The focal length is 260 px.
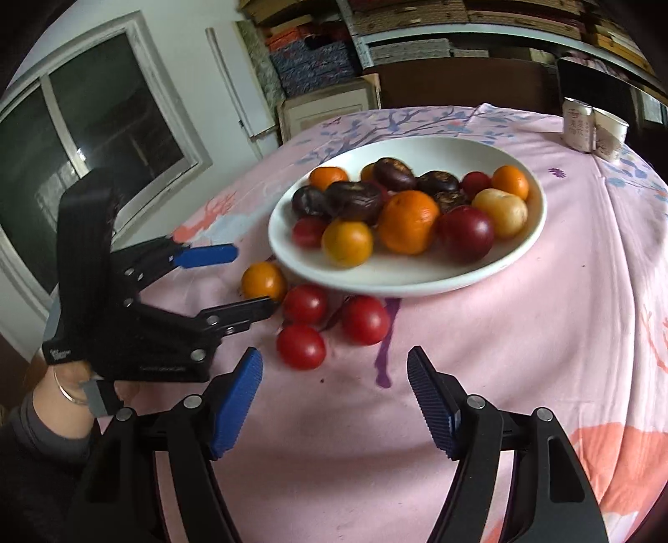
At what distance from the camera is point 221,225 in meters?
0.348

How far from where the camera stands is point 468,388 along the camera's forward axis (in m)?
0.118

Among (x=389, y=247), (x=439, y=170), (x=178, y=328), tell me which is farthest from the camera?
(x=439, y=170)

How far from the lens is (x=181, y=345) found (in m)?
0.117

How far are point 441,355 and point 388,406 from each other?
0.043 m

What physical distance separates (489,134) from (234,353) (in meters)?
0.486

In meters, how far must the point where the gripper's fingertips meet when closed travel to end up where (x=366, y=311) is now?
0.031

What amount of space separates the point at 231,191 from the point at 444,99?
3.447 ft

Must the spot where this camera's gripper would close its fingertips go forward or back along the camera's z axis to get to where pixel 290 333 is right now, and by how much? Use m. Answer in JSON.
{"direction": "forward", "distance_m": 0.023}

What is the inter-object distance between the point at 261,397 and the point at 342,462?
0.228ft

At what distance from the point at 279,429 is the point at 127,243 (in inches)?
47.58

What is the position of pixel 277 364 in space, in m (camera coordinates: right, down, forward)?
(-0.040, 0.054, 0.167)

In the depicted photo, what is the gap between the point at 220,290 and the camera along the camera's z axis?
24.4 cm

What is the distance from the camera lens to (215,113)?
105.2cm

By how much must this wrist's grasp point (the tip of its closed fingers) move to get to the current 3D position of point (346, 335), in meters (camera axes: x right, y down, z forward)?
(0.005, -0.007, 0.023)

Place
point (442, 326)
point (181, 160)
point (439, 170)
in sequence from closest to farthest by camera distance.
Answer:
point (442, 326) < point (439, 170) < point (181, 160)

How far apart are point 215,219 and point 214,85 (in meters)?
1.243

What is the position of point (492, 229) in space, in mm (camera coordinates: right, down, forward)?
(100, -35, 141)

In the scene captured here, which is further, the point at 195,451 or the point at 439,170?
the point at 439,170

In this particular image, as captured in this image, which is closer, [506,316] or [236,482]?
[236,482]

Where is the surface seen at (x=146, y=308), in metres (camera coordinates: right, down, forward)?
(-0.112, 0.014, 0.122)

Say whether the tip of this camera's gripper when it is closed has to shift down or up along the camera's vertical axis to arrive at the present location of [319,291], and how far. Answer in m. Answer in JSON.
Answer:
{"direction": "up", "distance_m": 0.032}

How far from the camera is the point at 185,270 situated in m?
0.294

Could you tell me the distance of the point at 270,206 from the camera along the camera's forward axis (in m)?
0.336

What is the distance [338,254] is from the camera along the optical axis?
181 millimetres

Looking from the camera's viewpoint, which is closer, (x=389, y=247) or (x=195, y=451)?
(x=195, y=451)

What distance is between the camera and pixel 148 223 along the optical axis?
0.943 metres
